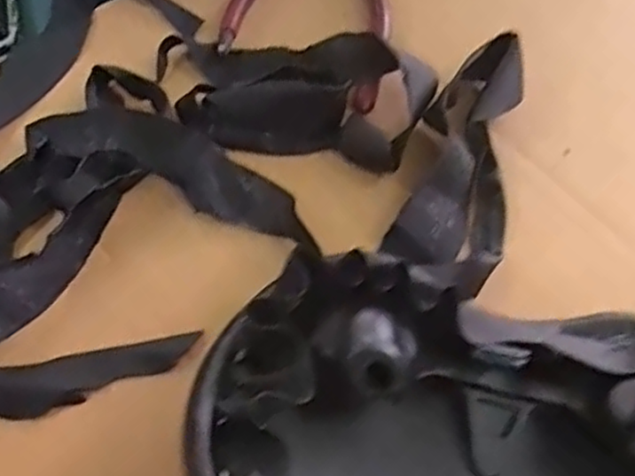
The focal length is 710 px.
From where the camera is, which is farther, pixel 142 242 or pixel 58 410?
pixel 142 242

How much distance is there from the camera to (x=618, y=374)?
0.698 feet

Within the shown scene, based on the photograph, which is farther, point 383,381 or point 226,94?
point 226,94

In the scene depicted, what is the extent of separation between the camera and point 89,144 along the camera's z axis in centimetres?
28.4

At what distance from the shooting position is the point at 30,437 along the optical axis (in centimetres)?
24.6

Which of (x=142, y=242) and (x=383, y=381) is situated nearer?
(x=383, y=381)

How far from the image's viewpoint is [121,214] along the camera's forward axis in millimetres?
288

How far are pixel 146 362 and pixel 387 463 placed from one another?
0.101 m

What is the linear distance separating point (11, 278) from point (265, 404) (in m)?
0.127

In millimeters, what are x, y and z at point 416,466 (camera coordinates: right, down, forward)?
(30, 68, 214)

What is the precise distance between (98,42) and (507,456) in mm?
258

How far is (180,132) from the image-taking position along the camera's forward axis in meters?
0.298

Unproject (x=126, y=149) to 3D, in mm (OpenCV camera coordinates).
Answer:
(-78, -36, 288)

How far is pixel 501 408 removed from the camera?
22.2 centimetres

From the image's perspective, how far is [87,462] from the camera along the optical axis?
0.245 metres

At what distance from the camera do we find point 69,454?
0.245 metres

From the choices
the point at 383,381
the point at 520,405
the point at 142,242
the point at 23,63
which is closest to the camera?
the point at 383,381

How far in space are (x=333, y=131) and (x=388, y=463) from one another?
0.484ft

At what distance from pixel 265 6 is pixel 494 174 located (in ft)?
0.459

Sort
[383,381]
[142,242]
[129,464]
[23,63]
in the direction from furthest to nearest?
[23,63], [142,242], [129,464], [383,381]

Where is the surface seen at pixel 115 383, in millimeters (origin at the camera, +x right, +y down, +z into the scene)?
(-74, 53, 258)

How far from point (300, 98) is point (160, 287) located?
0.096 metres

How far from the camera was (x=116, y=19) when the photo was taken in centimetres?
34.3
